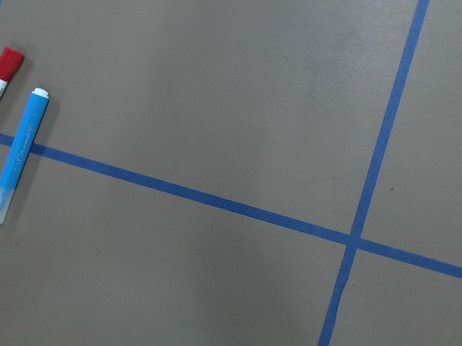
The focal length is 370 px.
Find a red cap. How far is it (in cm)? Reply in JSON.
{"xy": [8, 63], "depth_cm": 35.0}
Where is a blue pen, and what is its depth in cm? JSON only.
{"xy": [39, 99], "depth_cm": 34.7}
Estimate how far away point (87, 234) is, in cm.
35.4
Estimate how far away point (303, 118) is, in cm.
35.0
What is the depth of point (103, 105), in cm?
35.7
